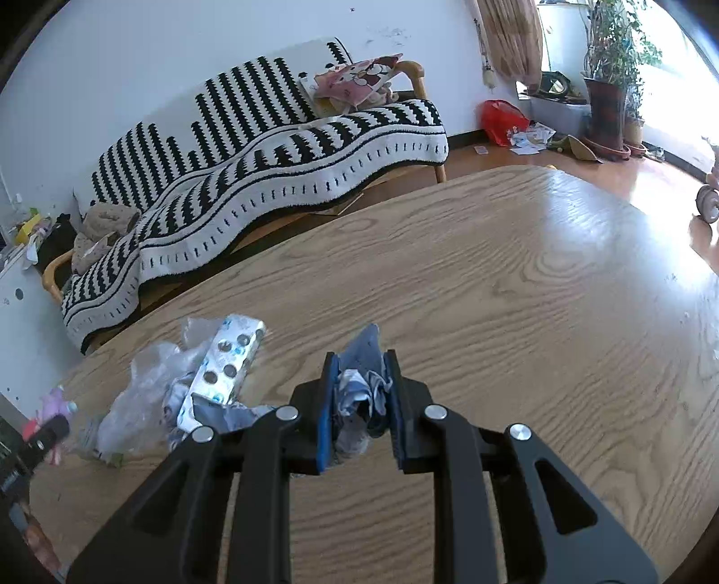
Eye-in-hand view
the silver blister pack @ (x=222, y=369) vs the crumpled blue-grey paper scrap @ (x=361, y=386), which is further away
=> silver blister pack
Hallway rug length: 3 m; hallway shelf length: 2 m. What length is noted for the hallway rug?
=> The hallway rug is noted as 3 m long.
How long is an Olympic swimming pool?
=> An Olympic swimming pool is 50 metres long.
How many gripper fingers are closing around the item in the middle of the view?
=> Two fingers.
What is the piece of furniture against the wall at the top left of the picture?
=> It is a wooden-framed sofa draped with a patterned throw.
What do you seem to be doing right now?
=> I seem to be picking up crumpled scraps of rubbish from a tabletop.
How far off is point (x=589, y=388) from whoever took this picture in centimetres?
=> 11.6
